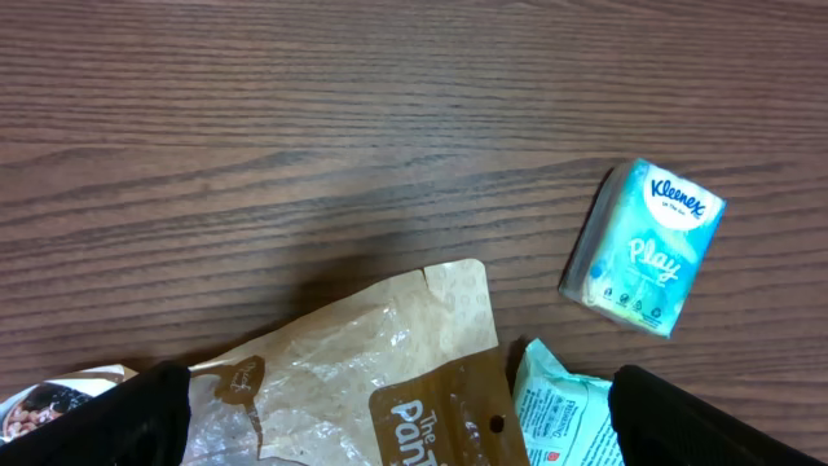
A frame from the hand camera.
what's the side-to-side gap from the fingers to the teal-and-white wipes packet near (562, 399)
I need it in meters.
Right: 0.069 meters
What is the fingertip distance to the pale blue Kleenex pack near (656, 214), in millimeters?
160 millimeters
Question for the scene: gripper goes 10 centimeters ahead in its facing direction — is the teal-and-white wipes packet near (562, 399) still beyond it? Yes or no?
No
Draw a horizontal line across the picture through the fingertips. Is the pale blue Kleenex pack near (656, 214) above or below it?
Above
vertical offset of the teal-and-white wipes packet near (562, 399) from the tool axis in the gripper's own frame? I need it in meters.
Down: 0.078 meters
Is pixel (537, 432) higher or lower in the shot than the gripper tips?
Lower
